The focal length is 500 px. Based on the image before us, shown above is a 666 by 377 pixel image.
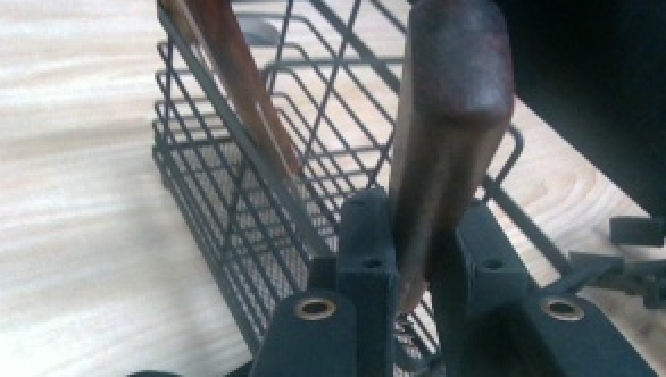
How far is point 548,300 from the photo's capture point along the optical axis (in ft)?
0.232

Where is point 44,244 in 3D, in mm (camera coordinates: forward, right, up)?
(262, -149, -29)

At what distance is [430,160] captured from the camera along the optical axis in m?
0.067

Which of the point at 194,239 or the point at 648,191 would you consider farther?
the point at 648,191

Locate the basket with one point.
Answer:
(257, 171)

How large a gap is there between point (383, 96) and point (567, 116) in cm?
101.9

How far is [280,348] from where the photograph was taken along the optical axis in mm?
64

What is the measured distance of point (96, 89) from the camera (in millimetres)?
358

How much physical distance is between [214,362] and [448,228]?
0.628 ft

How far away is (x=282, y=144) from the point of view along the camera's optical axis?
17.9cm

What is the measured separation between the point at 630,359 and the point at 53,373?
23.4 centimetres

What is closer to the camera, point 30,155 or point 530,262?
point 30,155

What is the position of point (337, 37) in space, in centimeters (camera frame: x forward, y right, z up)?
(51.3, 0.6, 15.3)

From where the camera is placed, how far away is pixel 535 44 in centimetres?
133.8

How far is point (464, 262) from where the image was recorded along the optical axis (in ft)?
0.258

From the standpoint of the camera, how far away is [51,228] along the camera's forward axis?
0.887 feet

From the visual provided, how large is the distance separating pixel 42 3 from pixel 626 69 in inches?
47.06

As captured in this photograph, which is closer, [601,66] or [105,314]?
[105,314]
